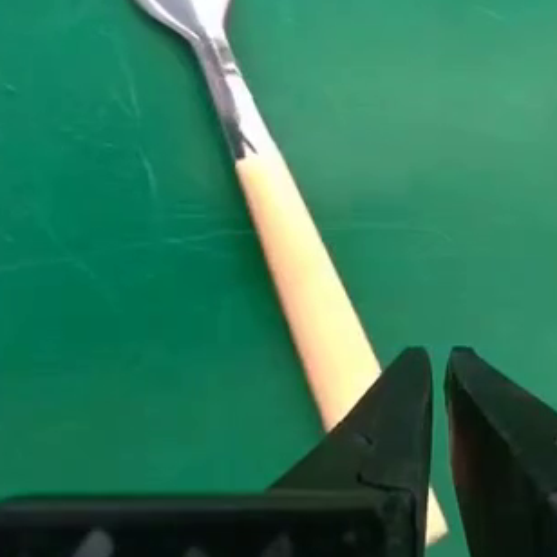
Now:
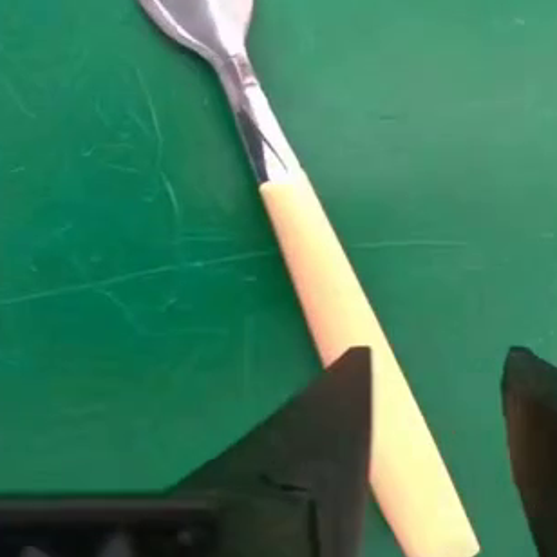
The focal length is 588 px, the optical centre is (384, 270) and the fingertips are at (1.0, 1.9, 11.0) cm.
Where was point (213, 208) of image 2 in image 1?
[190, 185]
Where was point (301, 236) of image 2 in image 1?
[275, 214]
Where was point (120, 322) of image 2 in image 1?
[94, 297]
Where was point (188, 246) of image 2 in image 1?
[165, 222]
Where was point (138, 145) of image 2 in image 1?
[116, 121]
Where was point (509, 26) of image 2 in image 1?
[482, 21]
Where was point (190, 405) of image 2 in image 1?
[165, 382]
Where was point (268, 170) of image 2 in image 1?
[244, 148]
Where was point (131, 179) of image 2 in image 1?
[109, 155]
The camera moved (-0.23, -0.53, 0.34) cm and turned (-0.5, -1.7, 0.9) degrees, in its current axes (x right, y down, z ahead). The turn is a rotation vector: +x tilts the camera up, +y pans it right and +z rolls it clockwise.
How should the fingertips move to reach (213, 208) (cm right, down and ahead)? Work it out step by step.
Match in image 1: (190, 185)
Lens distortion: small
Without the rotation = (190, 185) rotated by (0.5, 1.7, -0.9) degrees = (208, 183)
Parallax in y = 183 - 208 = -25 px
Pixels from centre = 183 - 270 = -87 px
Depth = (focal length * move down - pixels from centre * move ahead) / parallax = (588 * (-0.53) - (-87) * 0.34) / (-25) = (-311.64 - (-29.58)) / (-25) = -282.06 / (-25) = 11.3 cm
Right of the camera = (x - centre x) * depth / focal length = (213 - 384) * 11.3 / 588 = -3.3 cm
Down from the camera = (y - centre y) * depth / focal length = (208 - 270) * 11.3 / 588 = -1.2 cm
From the fingertips = (right, down, depth) - fingertips = (-3.3, -1.2, 11.3) - (1.0, 1.9, 11.0) = (-4.3, -3.1, 0.3) cm
If I closed now, would that point be between the fingertips? no
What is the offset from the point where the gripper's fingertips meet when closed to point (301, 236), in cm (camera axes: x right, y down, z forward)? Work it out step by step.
Match in image 1: (275, 214)
Lens distortion: small
Without the rotation = (275, 214) rotated by (0.5, 1.7, -0.9) degrees = (292, 211)
Parallax in y = 211 - 236 = -25 px
Pixels from centre = 211 - 270 = -59 px
Depth = (focal length * move down - pixels from centre * move ahead) / parallax = (588 * (-0.53) - (-59) * 0.34) / (-25) = (-311.64 - (-20.06)) / (-25) = -291.58 / (-25) = 11.7 cm
Right of the camera = (x - centre x) * depth / focal length = (301 - 384) * 11.7 / 588 = -1.7 cm
Down from the camera = (y - centre y) * depth / focal length = (236 - 270) * 11.7 / 588 = -0.7 cm
From the fingertips = (right, down, depth) - fingertips = (-1.7, -0.7, 11.7) - (1.0, 1.9, 11.0) = (-2.7, -2.6, 0.7) cm
If I closed now, would that point be between the fingertips? no
